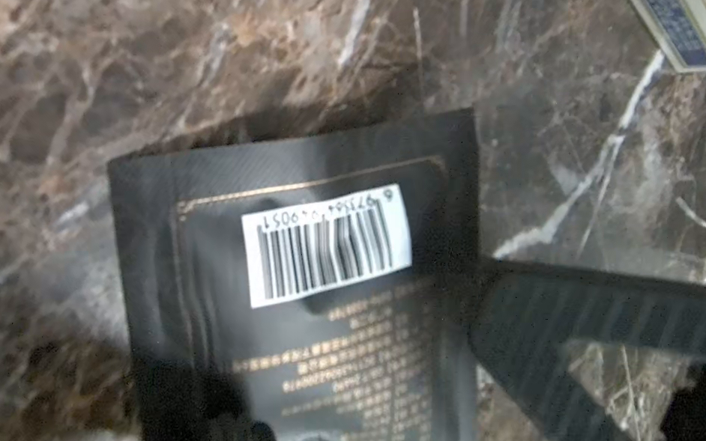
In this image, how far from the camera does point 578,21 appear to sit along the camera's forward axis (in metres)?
0.168

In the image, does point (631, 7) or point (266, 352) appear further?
point (631, 7)

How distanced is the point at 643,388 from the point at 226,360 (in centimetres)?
19.7

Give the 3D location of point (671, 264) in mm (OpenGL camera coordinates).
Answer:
(123, -14, -238)

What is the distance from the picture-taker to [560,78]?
0.165 metres

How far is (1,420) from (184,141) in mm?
51

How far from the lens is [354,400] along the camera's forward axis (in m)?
0.112

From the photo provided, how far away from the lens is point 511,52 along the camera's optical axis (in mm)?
147

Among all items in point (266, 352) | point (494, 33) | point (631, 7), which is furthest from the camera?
point (631, 7)

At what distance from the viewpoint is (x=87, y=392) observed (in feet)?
0.266

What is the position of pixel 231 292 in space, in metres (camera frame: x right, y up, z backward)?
(-0.023, -0.012, -0.092)

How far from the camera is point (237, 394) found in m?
0.096

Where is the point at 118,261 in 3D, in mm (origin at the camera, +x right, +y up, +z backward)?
(-40, -7, -81)

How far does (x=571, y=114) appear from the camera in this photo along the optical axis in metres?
0.172

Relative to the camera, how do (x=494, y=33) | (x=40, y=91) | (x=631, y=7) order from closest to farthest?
(x=40, y=91) < (x=494, y=33) < (x=631, y=7)

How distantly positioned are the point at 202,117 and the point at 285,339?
4.3 cm

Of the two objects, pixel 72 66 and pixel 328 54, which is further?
pixel 328 54

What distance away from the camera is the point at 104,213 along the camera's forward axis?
3.06 inches

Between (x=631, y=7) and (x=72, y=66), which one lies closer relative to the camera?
(x=72, y=66)

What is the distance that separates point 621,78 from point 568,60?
0.114 ft

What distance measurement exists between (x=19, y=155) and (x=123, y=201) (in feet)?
0.058

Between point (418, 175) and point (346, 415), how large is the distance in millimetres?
49

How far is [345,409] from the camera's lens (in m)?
0.111
